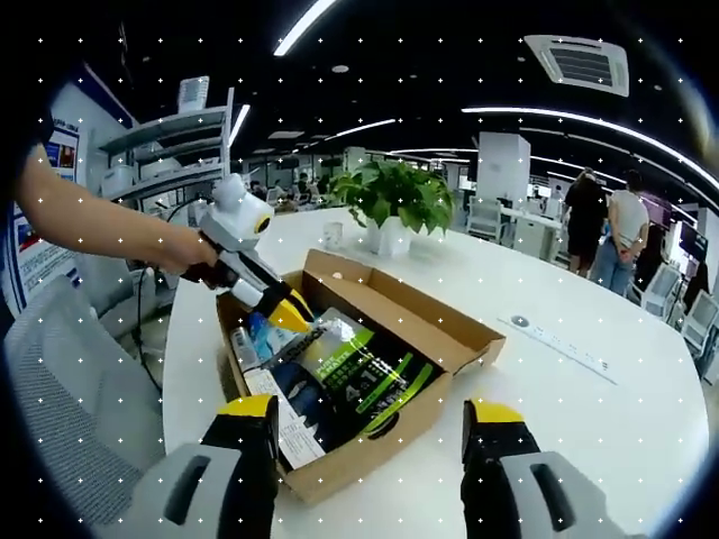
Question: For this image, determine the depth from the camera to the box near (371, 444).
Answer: 14.0 centimetres

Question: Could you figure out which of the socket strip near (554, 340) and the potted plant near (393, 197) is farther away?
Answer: The potted plant

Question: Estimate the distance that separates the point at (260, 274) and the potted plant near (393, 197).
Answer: 45.8 centimetres

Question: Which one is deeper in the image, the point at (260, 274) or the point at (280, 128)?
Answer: The point at (280, 128)

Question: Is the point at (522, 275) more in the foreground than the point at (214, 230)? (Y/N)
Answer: N

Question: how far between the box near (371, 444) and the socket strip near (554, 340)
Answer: 40.5 centimetres

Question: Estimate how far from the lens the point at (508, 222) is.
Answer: 287.6 centimetres

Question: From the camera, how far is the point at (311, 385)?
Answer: 21.4 centimetres

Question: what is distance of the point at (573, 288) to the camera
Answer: 56.0 centimetres

